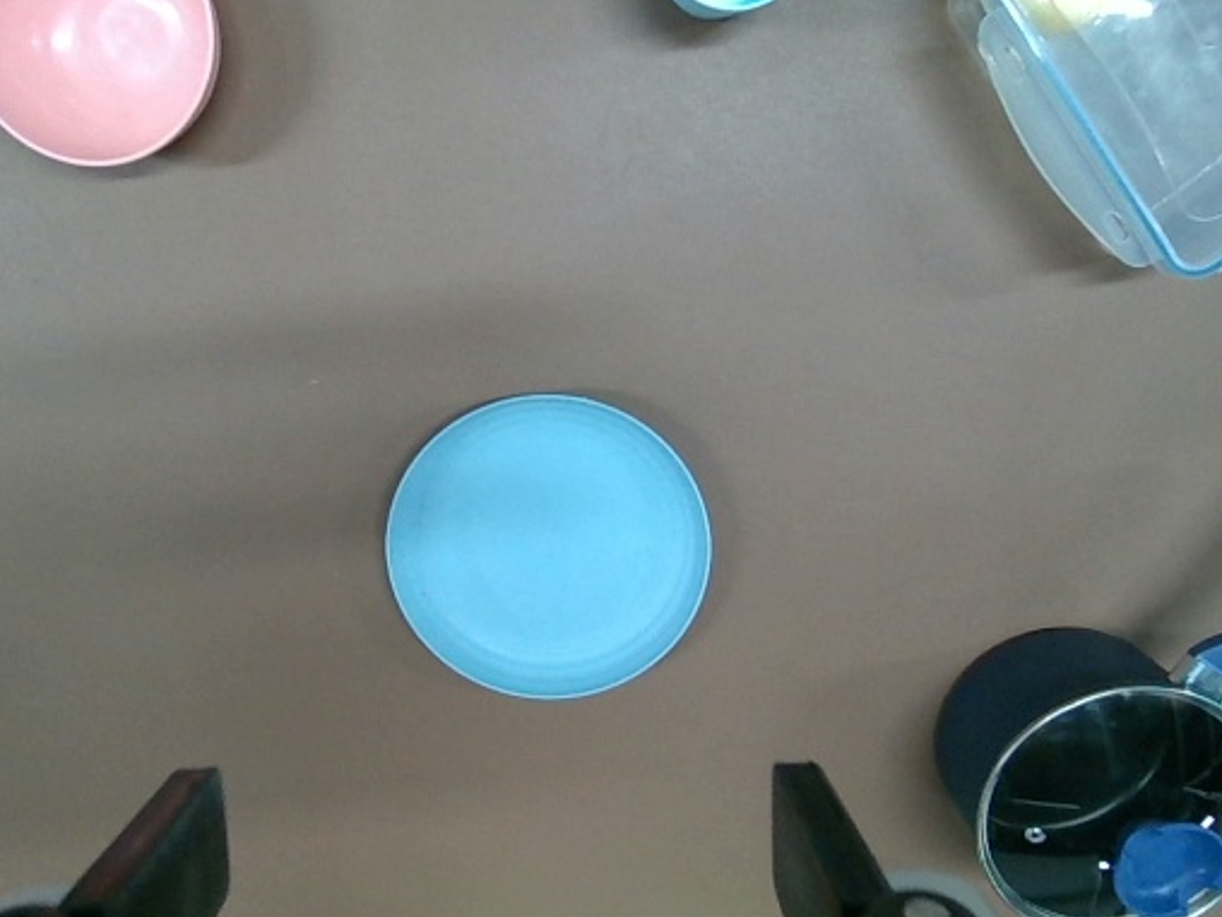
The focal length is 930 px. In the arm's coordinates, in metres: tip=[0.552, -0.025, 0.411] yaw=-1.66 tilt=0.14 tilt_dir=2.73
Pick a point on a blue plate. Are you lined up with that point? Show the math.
Blue plate: pixel (549, 547)
Going straight down, the gripper lands at: (568, 371)
Offset right in the picture ≈ -0.012 m
Offset up in the picture ≈ -0.113 m
Picture right, in the arm's axes = (cos(yaw), sin(yaw)) = (cos(-1.66), sin(-1.66)) = (-0.089, -0.996)
Picture up, in the arm's axes = (-sin(yaw), cos(yaw)) = (0.996, -0.089)
Move = offset right × picture right + offset up × picture up = -0.012 × (-0.089, -0.996) + (-0.113) × (0.996, -0.089) = (-0.111, 0.022) m
New position = tip + move = (0.552, -0.025) + (-0.111, 0.022) = (0.441, -0.003) m
Length of the move = √((-0.111)² + 0.022²) = 0.113 m
Lined up (within 0.02 m)? 0.113 ≥ 0.02, so no
